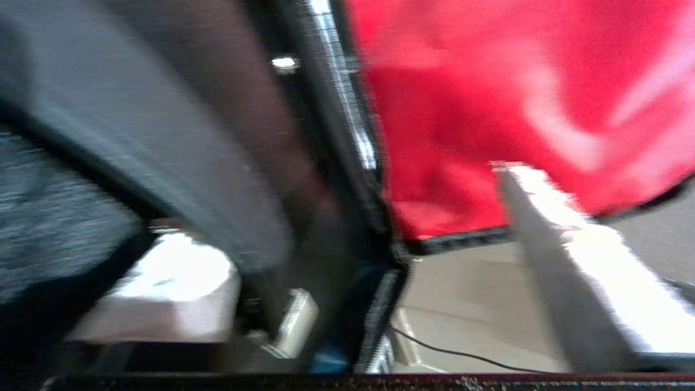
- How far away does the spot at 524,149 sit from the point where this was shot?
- The camera is separated from the spot at 524,149 by 18.2 cm.
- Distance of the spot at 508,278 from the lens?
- Relative to the camera, the spot at 508,278 sits at a depth of 36.9 cm.
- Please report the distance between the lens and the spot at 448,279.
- The camera sees the spot at 448,279 at a depth of 42.3 cm.
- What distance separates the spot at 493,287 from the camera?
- The z-distance from the camera to the spot at 493,287 is 39.2 cm.
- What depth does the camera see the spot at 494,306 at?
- The spot at 494,306 is at a depth of 42.0 cm.
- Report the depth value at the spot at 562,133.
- The z-distance from the camera to the spot at 562,133 is 17.8 cm.
